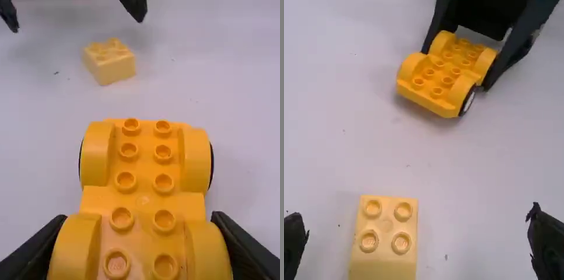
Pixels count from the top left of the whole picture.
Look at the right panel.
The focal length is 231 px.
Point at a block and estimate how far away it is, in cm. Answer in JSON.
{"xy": [383, 270], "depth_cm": 10.7}
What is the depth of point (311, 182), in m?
0.15
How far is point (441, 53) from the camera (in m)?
0.20
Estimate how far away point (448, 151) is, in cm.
17.4
